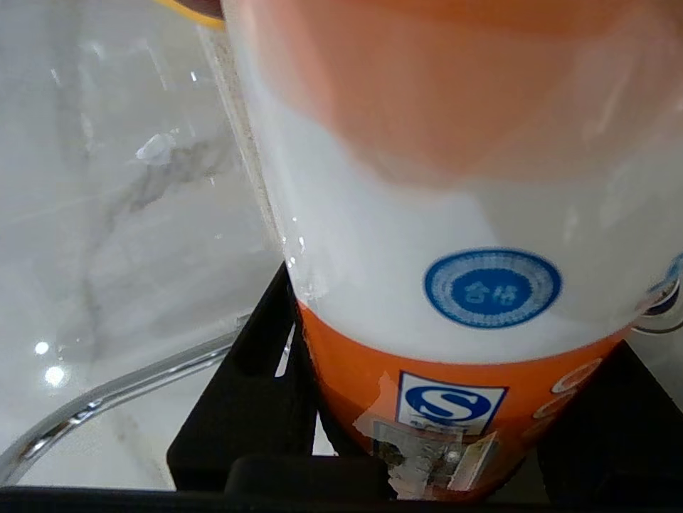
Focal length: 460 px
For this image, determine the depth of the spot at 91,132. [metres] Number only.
0.429
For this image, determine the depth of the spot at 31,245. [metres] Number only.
0.440
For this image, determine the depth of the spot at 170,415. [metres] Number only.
0.523
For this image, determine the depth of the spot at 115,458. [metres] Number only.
0.519
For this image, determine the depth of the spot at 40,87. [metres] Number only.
0.410
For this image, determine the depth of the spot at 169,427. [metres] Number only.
0.525
